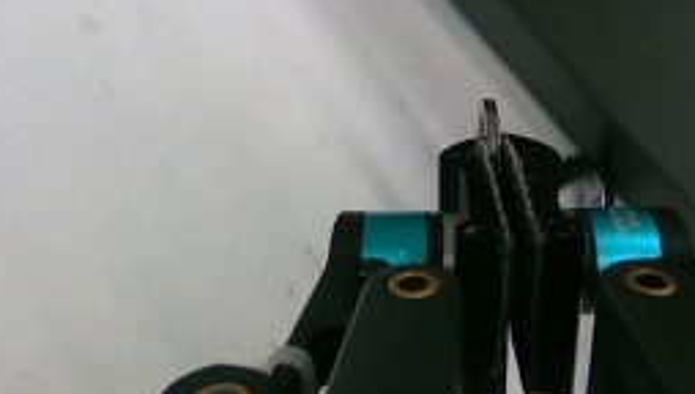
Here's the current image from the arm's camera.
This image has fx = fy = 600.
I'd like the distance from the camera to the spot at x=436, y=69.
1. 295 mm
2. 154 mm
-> 2.
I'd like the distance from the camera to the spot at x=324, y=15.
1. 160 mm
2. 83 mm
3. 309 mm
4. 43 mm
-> 1.
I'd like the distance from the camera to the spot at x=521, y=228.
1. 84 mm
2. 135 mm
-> 1.
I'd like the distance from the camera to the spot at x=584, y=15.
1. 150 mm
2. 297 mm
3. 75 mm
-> 1.
